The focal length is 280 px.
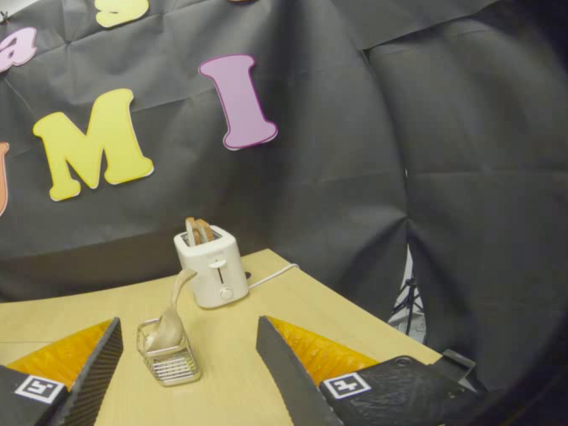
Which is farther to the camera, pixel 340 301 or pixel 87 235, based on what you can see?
pixel 87 235

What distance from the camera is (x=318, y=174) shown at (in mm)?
803

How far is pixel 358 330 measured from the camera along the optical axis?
0.405 m

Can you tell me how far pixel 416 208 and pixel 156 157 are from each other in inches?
30.74

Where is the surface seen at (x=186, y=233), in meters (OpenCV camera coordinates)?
(-0.248, 0.058, 0.684)

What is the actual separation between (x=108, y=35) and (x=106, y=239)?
2.559 feet

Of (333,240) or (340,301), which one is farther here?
(333,240)

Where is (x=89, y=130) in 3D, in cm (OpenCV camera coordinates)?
(-53.3, -28.4, 62.6)

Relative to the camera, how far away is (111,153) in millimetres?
651

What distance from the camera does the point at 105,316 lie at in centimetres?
53.0

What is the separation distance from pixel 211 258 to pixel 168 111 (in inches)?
18.69

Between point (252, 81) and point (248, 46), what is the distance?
141 millimetres

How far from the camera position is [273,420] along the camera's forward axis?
0.791ft

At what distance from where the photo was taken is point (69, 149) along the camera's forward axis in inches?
24.31

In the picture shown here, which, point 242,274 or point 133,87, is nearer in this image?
point 242,274

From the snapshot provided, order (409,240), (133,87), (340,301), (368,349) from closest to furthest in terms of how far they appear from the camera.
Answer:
(368,349)
(340,301)
(133,87)
(409,240)

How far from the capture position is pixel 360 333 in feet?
1.299

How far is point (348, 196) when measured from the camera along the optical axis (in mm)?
812

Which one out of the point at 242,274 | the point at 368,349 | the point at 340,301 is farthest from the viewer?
the point at 242,274

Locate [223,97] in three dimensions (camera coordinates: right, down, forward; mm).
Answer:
(-139, -355, 689)

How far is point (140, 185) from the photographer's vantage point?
2.245 feet

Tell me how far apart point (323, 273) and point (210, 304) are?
1.307ft

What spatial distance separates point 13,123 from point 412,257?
1.449 metres
